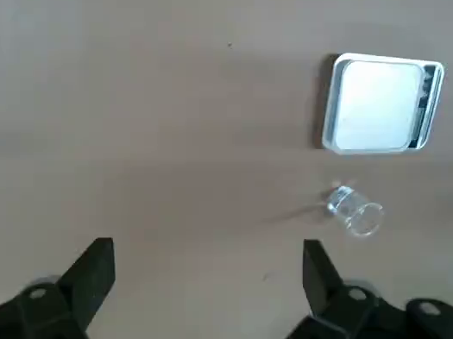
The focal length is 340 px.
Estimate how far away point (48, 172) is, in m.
0.445
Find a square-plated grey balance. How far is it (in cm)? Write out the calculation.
Location: (378, 103)
Edge pixels: (378, 153), (387, 57)
Span in the image = √((387 − 378)² + (153 − 57)²) = 96 px
Real span ≈ 14.9 cm
Distance = focal length × real span / span in the image = 340 × 14.9 / 96 = 52.8 cm
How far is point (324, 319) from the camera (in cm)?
8.1
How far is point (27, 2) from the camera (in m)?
0.387
